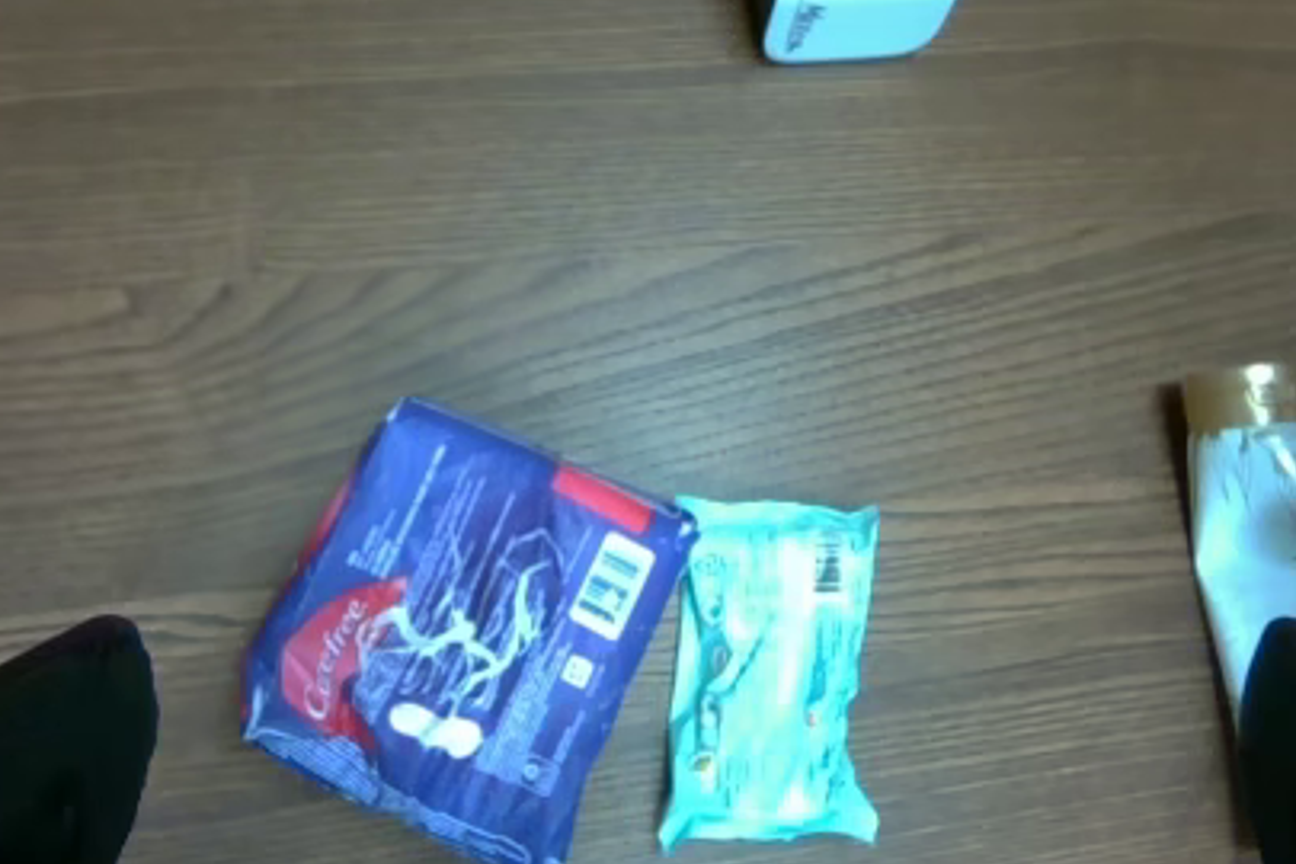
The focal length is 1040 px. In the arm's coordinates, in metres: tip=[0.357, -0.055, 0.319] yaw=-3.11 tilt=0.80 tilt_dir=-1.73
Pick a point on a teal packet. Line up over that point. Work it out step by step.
Teal packet: at (779, 580)
Where the gripper would land: (522, 666)
Offset right in the picture ≈ 0.098 m
Offset up in the picture ≈ 0.033 m
Picture right, in the arm's axes = (cos(yaw), sin(yaw)) = (cos(-3.11), sin(-3.11)) = (-1.000, -0.032)
Picture up, in the arm's axes = (-sin(yaw), cos(yaw)) = (0.032, -1.000)
Move = offset right × picture right + offset up × picture up = 0.098 × (-1.000, -0.032) + 0.033 × (0.032, -1.000) = (-0.097, -0.036) m
Goal = tip + move = (0.357, -0.055) + (-0.097, -0.036) = (0.260, -0.091) m
Distance to move = √((-0.097)² + (-0.036)²) = 0.103 m
Lined up before moving (within 0.02 m)? 0.103 ≥ 0.02, so no
